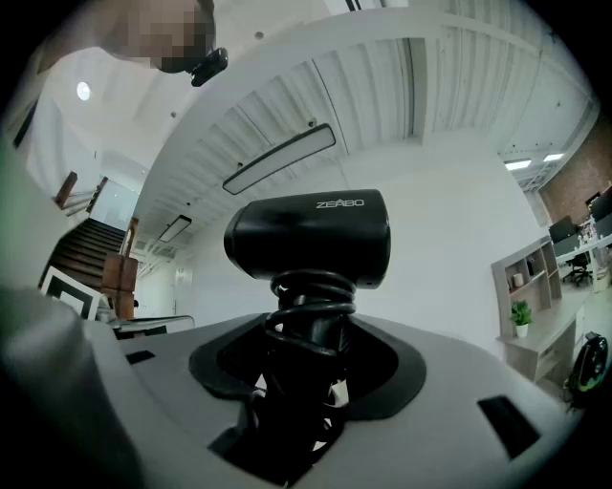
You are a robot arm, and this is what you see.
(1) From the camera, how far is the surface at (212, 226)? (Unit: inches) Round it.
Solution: ~97in
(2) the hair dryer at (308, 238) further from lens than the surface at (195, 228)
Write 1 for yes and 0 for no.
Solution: 0
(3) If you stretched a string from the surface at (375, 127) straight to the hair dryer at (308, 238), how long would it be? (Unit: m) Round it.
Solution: ~1.80m
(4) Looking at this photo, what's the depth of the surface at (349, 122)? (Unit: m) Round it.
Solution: ~1.16m
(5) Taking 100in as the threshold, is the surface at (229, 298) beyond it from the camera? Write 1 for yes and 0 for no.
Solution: 0
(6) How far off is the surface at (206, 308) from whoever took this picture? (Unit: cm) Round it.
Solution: ~194cm
